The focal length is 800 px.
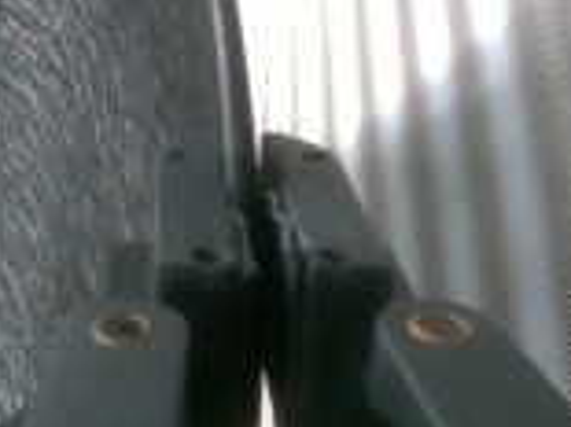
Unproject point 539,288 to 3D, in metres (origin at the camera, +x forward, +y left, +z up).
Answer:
(0.197, -0.058, -0.017)

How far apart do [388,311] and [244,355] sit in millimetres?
17

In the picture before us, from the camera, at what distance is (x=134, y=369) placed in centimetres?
6.8

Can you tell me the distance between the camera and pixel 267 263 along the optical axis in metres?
0.094

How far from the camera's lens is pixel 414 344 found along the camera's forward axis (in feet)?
0.242

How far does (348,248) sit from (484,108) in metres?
0.151

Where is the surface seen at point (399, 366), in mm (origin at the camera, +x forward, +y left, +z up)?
(71, -9, -13)

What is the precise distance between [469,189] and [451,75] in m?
0.037

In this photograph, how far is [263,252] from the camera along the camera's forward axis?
98mm

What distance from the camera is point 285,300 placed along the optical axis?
0.087 metres

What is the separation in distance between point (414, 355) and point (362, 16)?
0.232 metres

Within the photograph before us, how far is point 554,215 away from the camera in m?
0.198

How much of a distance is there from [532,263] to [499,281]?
11 millimetres

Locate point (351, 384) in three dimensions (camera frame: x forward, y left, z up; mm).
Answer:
(85, -6, -17)

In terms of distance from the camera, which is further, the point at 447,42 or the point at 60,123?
the point at 447,42

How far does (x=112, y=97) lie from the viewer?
20.0cm

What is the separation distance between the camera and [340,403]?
0.085 meters

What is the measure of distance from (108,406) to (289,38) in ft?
0.940

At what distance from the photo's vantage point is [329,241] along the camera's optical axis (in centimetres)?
8.6
